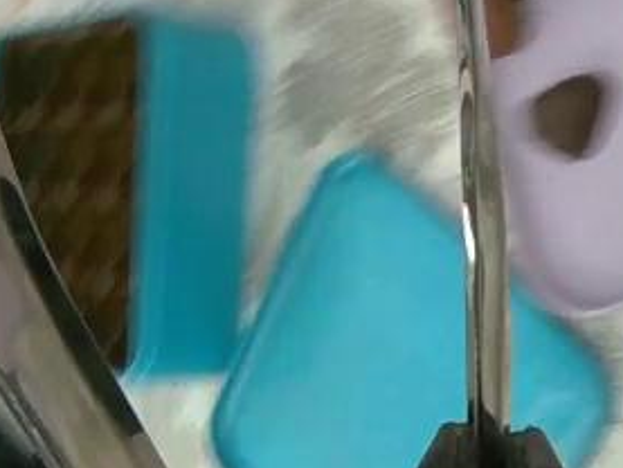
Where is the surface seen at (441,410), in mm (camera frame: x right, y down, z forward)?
(55, 74, 402)

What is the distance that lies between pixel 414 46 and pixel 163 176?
0.135 metres

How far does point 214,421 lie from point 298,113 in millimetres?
163

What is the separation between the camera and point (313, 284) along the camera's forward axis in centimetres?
47.0

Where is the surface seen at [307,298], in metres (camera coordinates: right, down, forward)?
(-0.001, 0.031, 0.472)

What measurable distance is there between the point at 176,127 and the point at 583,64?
0.205m

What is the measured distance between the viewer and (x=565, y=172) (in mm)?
363

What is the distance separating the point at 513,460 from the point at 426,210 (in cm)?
30.0

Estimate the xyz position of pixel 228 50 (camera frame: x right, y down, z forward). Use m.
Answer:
(-0.038, -0.089, 0.502)

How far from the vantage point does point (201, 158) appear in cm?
49.4

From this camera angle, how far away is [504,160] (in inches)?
15.13

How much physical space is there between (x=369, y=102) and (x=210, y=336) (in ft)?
0.472

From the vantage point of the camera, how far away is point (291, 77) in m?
0.495

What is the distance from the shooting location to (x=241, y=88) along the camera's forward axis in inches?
19.99

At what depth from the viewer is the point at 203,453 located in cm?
53.5

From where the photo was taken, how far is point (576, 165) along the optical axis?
359mm

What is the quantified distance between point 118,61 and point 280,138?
94 millimetres

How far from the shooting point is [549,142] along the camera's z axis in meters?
0.355
